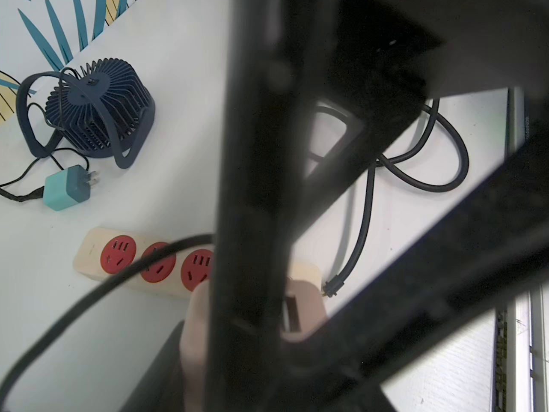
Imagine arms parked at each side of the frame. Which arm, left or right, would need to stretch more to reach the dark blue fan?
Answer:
right
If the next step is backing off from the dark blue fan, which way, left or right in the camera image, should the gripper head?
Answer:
right
